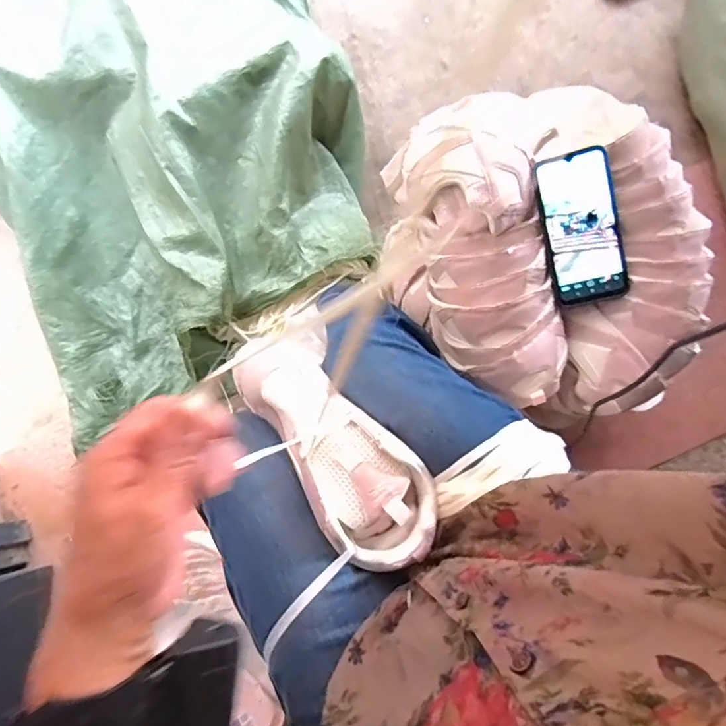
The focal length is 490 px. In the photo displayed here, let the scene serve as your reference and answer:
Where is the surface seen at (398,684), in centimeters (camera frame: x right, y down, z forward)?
(2.5, 22.3, 34.6)

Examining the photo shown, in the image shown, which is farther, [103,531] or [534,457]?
[534,457]

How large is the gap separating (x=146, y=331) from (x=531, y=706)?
33.77 inches

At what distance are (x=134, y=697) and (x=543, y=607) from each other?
0.21 meters

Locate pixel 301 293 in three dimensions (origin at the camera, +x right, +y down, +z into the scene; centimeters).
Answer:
(-10.5, -11.8, 84.3)

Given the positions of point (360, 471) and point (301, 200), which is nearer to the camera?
point (360, 471)

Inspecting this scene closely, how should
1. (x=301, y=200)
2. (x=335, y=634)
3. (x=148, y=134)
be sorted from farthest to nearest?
(x=301, y=200) → (x=148, y=134) → (x=335, y=634)

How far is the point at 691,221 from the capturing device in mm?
559

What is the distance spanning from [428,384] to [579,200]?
0.28m

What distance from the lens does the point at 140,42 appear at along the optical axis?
2.619 ft

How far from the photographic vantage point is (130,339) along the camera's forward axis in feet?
2.98

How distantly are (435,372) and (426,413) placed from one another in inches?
1.80

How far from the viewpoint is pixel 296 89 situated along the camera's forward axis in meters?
0.80

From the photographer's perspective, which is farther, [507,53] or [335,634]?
[507,53]

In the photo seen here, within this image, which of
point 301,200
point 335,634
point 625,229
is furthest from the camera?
point 301,200

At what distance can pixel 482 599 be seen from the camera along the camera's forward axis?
333mm

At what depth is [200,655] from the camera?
240 mm

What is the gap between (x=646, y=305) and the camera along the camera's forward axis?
557 millimetres

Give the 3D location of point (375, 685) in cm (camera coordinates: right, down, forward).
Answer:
(0.9, 23.5, 36.3)

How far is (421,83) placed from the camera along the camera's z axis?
1135 mm

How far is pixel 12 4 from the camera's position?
1.00m

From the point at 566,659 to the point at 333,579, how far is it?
229 mm

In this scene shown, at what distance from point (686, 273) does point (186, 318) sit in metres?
0.67
